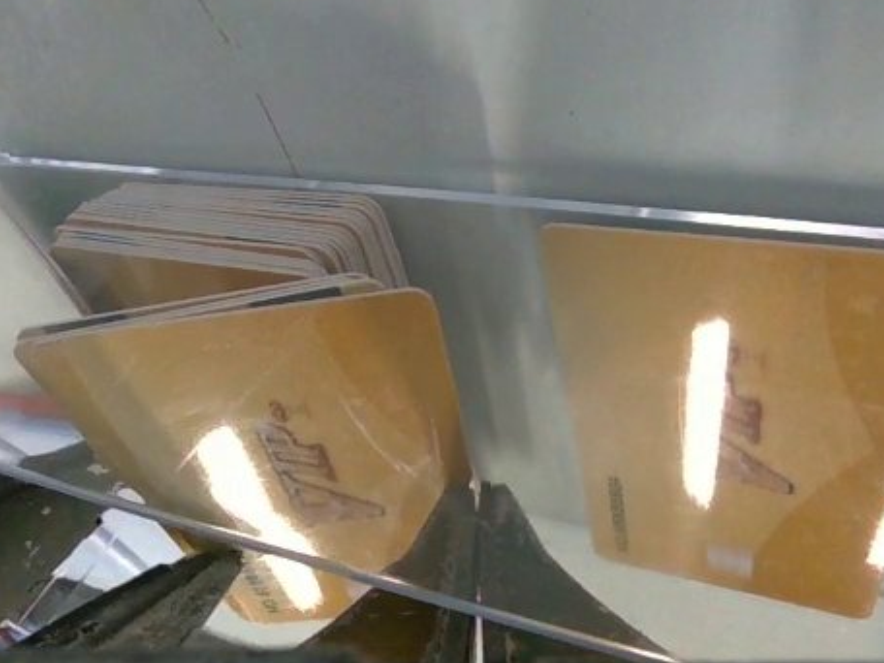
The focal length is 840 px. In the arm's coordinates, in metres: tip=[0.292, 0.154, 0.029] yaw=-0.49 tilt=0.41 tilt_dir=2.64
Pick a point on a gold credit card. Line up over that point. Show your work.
Gold credit card: at (757, 353)
Going straight down, the gripper lands at: (517, 428)
Error right in the picture ≈ 0.036 m
Error up in the picture ≈ 0.042 m
Picture right, in the arm's axes = (cos(yaw), sin(yaw)) = (cos(-0.49), sin(-0.49)) = (0.882, -0.471)
Picture up, in the arm's axes = (-sin(yaw), cos(yaw)) = (0.471, 0.882)
Move = error right × picture right + error up × picture up = 0.036 × (0.882, -0.471) + 0.042 × (0.471, 0.882) = (0.052, 0.020) m
Goal = tip + move = (0.292, 0.154) + (0.052, 0.020) = (0.344, 0.174) m
Distance to move = √(0.052² + 0.020²) = 0.056 m
Lined up before the move (within 0.02 m)? 0.056 ≥ 0.02, so no
